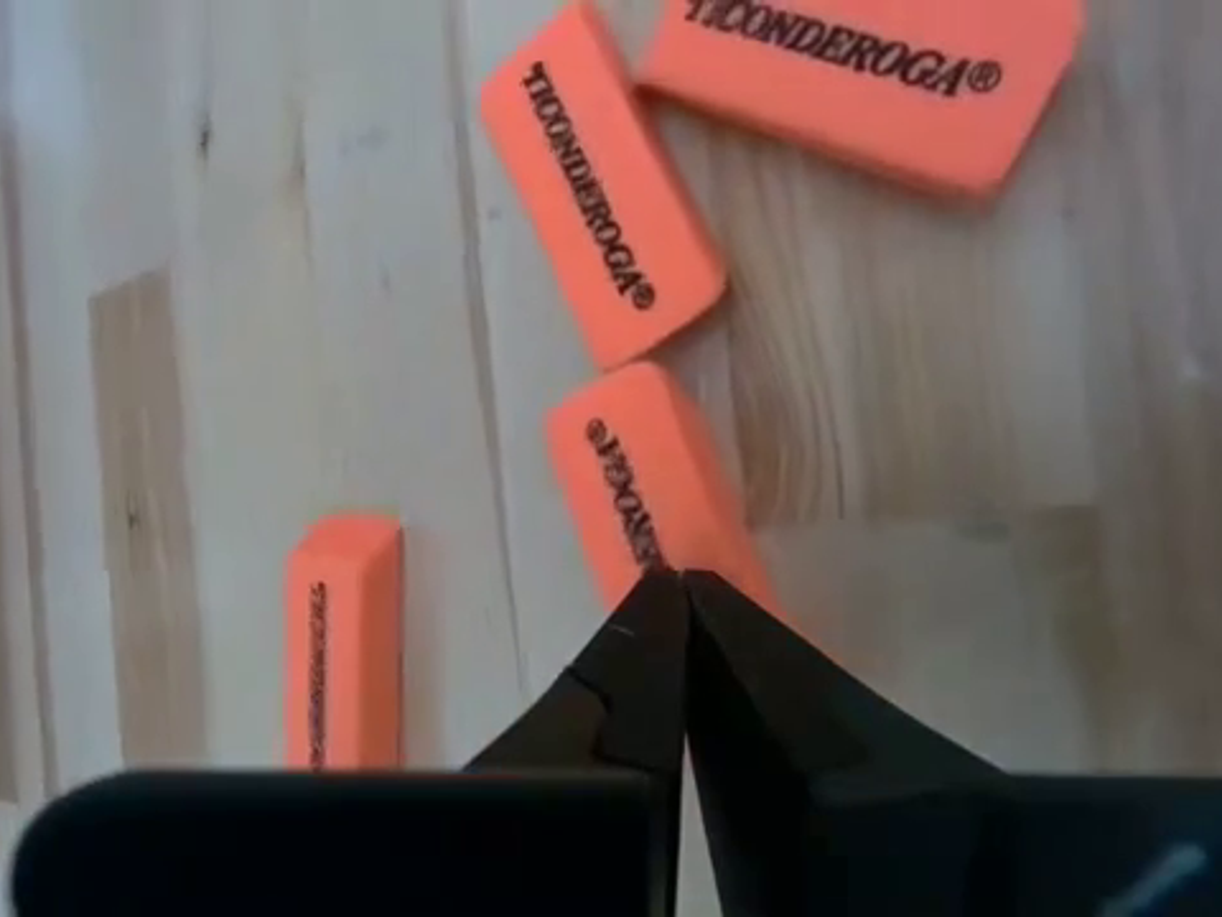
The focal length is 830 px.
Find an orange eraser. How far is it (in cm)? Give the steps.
Position in the image: (594, 179)
Edges: (532, 215), (660, 152)
Size in the image = √((660 - 532)² + (215 - 152)²) = 143 px
Real size ≈ 2.2 cm
Distance = focal length × real size / size in the image = 830 × 2.2 / 143 = 12.8 cm
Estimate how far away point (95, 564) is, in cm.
21.6
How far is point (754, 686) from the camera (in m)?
0.071
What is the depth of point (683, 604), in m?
0.092
